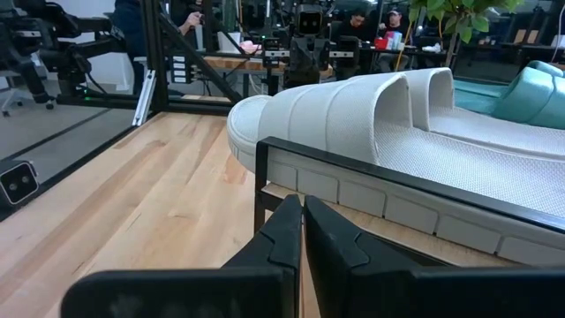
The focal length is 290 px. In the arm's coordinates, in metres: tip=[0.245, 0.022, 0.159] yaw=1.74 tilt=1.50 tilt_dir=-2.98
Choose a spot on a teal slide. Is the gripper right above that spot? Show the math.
Teal slide: at (526, 102)
Where the gripper would land: below the picture
Offset right in the picture ≈ 0.211 m
Offset up in the picture ≈ 0.162 m
Picture right, in the arm's axes = (cos(yaw), sin(yaw)) = (cos(1.74), sin(1.74)) = (-0.168, 0.986)
Picture up, in the arm's axes = (-sin(yaw), cos(yaw)) = (-0.986, -0.168)
Move = offset right × picture right + offset up × picture up = 0.211 × (-0.168, 0.986) + 0.162 × (-0.986, -0.168) = (-0.195, 0.181) m
Target = tip + move = (0.245, 0.022) + (-0.195, 0.181) = (0.050, 0.203) m
Length of the move = √((-0.195)² + 0.181²) = 0.266 m
Lined up (within 0.02 m)? 0.266 ≥ 0.02, so no
